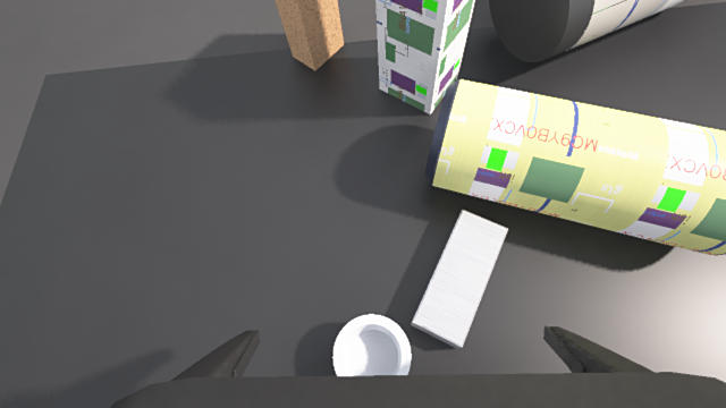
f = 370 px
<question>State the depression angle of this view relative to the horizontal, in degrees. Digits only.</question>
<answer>66</answer>
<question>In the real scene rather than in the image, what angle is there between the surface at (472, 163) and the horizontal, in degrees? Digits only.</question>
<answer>56</answer>
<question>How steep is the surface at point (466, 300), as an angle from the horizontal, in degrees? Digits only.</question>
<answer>0</answer>
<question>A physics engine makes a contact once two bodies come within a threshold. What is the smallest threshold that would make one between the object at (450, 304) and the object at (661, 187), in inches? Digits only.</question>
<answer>0.3</answer>
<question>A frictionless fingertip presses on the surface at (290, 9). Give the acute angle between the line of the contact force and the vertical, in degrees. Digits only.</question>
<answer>90</answer>
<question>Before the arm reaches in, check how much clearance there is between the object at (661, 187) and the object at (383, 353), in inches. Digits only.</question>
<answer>2.6</answer>
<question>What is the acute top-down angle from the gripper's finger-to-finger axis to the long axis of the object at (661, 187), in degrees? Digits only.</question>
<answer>19</answer>
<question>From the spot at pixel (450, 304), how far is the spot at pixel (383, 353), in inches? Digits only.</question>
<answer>1.5</answer>
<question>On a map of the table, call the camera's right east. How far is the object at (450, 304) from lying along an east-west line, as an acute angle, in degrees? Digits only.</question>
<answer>63</answer>
